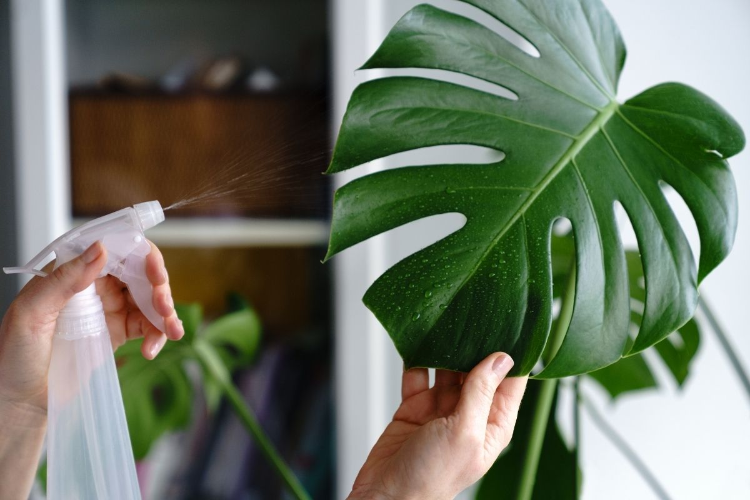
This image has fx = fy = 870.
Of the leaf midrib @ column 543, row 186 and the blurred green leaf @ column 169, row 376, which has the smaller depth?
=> the leaf midrib
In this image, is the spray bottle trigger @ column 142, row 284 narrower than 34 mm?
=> yes
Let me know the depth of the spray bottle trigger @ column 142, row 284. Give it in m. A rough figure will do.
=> 0.55 m
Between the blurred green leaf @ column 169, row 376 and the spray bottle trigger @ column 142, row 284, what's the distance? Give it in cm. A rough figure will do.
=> 28 cm
